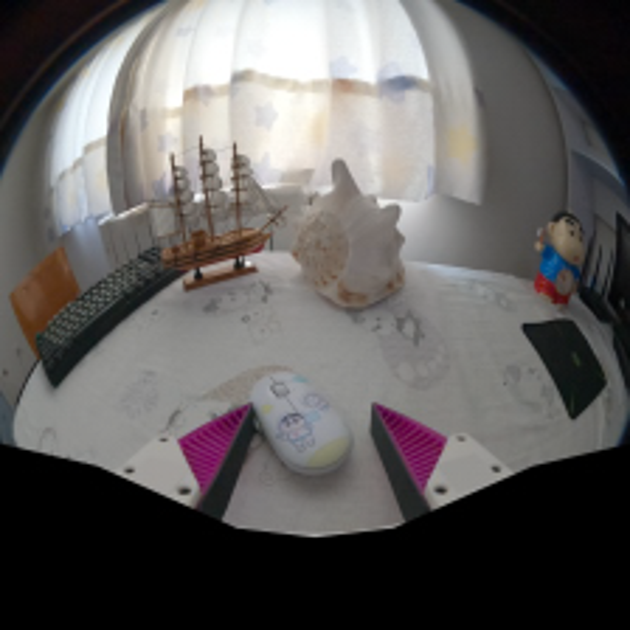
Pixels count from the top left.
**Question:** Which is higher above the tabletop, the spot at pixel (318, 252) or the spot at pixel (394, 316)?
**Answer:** spot at pixel (318, 252)

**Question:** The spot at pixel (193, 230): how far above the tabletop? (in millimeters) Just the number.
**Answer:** 98

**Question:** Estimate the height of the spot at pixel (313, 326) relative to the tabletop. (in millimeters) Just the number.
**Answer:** 0

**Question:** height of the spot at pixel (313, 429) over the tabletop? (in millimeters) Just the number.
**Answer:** 28

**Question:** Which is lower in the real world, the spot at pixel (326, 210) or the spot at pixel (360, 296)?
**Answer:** spot at pixel (360, 296)

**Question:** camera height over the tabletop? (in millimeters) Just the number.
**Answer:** 193

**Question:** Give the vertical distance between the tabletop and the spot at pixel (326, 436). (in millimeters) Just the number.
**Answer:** 27

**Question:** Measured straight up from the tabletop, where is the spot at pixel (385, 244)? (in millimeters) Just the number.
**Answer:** 85

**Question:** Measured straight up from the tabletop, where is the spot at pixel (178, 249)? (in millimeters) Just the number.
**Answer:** 74

